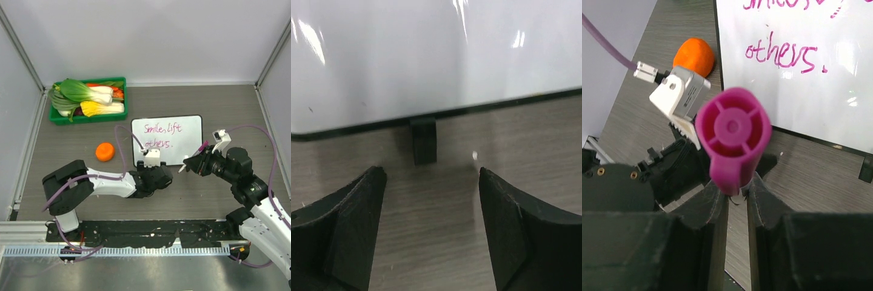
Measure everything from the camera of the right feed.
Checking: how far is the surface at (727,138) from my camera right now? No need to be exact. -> About 7 cm.
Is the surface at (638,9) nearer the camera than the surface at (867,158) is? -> No.
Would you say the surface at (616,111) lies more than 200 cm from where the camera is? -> No.
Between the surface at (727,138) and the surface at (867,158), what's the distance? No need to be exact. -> About 21 cm.
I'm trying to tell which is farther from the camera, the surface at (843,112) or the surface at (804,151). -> The surface at (804,151).
